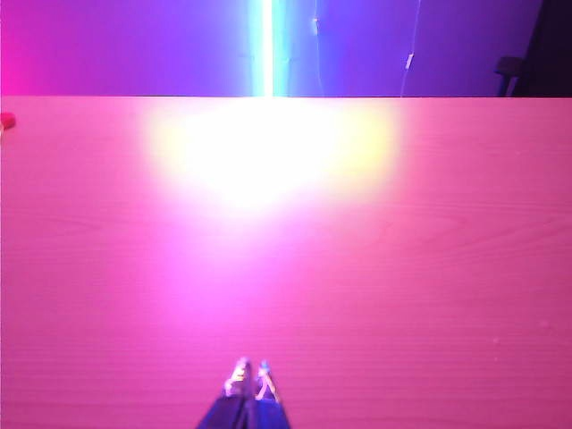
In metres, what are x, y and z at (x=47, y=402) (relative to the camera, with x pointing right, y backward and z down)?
(-0.140, -0.231, 0.106)

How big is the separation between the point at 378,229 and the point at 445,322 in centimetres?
11.3

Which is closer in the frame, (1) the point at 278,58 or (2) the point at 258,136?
(2) the point at 258,136

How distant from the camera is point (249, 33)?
1.669 metres

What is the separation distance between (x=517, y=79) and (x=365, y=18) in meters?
0.645

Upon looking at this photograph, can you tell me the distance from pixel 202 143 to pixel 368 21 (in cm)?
139.3

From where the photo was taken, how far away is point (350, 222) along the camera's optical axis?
38.4 cm

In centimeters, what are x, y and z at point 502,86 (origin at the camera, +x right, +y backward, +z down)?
(75.6, -147.6, -46.8)

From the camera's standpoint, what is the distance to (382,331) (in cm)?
27.6

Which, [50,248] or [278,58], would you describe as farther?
[278,58]

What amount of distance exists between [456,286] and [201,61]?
5.474ft

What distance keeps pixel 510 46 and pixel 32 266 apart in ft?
6.445

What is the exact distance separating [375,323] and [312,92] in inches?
66.38

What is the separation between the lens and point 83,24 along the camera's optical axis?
162.3cm

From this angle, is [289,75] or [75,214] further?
[289,75]

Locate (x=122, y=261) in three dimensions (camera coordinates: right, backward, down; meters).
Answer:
(-0.140, -0.334, 0.038)

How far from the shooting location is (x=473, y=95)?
185.5 centimetres

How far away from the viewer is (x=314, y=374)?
0.813 ft

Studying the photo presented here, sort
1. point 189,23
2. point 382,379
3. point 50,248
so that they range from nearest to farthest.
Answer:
1. point 382,379
2. point 50,248
3. point 189,23

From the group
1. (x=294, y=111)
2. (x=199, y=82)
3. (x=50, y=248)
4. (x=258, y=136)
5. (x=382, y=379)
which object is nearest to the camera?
(x=382, y=379)

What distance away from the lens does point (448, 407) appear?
23.1 centimetres

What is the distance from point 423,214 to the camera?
395 mm

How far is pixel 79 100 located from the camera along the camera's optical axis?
26.54 inches
